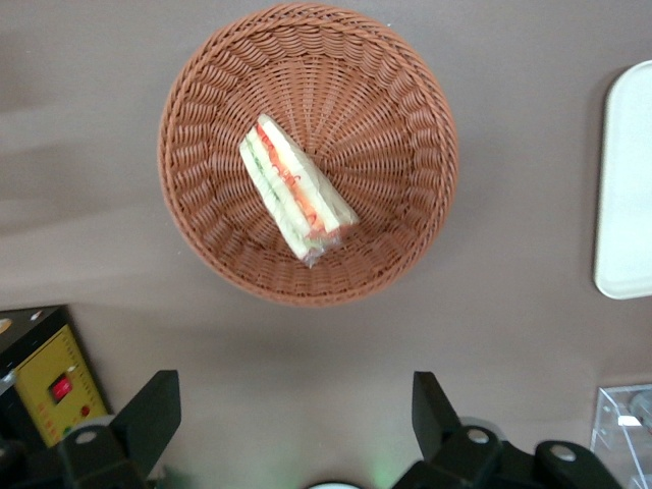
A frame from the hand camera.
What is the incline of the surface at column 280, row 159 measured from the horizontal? approximately 43 degrees
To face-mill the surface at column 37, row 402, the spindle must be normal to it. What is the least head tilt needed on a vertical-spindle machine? approximately 90 degrees
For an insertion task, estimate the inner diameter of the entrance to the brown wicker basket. approximately 27.3 centimeters
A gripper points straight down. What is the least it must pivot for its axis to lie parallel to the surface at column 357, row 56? approximately 25 degrees
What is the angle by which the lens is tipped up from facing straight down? approximately 22 degrees
